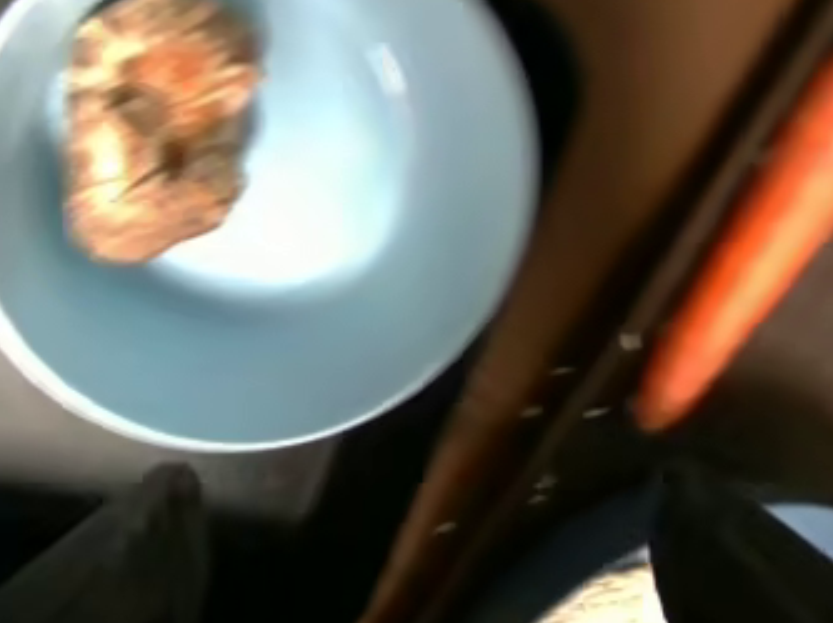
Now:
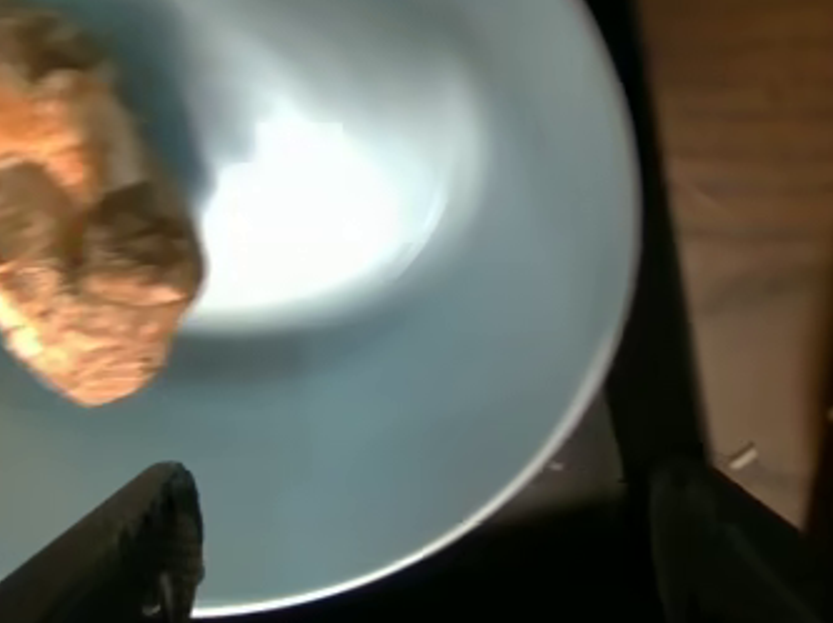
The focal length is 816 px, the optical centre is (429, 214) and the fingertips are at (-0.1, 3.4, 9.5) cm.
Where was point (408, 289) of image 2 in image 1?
[297, 305]
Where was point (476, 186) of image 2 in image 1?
[364, 266]
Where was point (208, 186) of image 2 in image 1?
[244, 177]
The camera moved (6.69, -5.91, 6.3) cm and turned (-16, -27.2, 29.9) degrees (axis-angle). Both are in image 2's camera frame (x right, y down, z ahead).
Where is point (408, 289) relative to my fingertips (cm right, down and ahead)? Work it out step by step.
Same point in image 1: (297, 305)
Lens distortion: small
Corrected for the turn = (297, 305) rotated by (16, 27.2, -29.9) degrees = (684, 32)
Shift in x = 684 - 408 = 276 px
Pixels from centre = 684 - 429 = 255 px
Depth = (focal length · move right - pixels from centre · move ahead) / shift = (816 · 6.69 - 255 · 6.3) / 276 = (5459.04 - 1606.5) / 276 = 3852.54 / 276 = 14.0 cm
Right of the camera = (x - centre x) · depth / focal length = (408 - 429) · 14.0 / 816 = -0.4 cm
Down from the camera = (y - centre y) · depth / focal length = (289 - 214) · 14.0 / 816 = 1.3 cm
Offset = (right, down, depth) - fingertips = (-0.4, 1.3, 14.0) - (-0.1, 3.4, 9.5) = (-0.3, -2.1, 4.5) cm
Between the fingers? no
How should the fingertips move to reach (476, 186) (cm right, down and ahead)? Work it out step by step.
Same point in image 1: (364, 266)
Lens distortion: small
Corrected for the turn = (364, 266) rotated by (16, 27.2, -29.9) degrees = (731, -44)
Shift in x = 731 - 476 = 255 px
Pixels from centre = 731 - 429 = 302 px
Depth = (focal length · move right - pixels from centre · move ahead) / shift = (816 · 6.69 - 302 · 6.3) / 255 = (5459.04 - 1902.6) / 255 = 3556.44 / 255 = 13.9 cm
Right of the camera = (x - centre x) · depth / focal length = (476 - 429) · 13.9 / 816 = 0.8 cm
Down from the camera = (y - centre y) · depth / focal length = (186 - 214) · 13.9 / 816 = -0.5 cm
Offset = (right, down, depth) - fingertips = (0.8, -0.5, 13.9) - (-0.1, 3.4, 9.5) = (0.9, -3.9, 4.4) cm
Between the fingers? no
